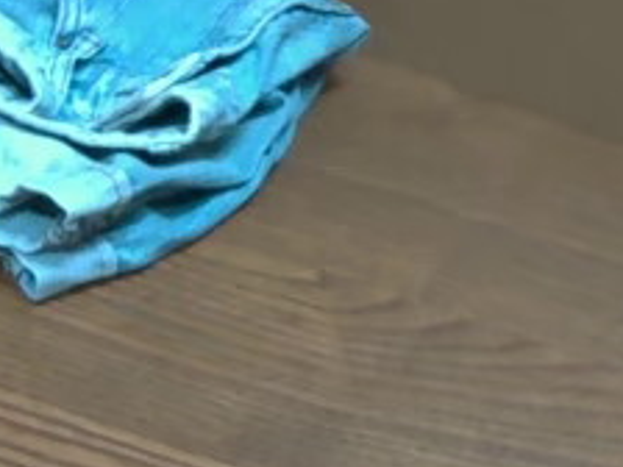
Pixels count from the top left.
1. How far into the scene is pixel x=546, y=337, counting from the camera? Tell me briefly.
About 39.6 cm from the camera.
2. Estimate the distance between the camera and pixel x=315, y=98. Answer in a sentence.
Its depth is about 54.8 cm.
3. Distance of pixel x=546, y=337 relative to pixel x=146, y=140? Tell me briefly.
19.4 cm or so.
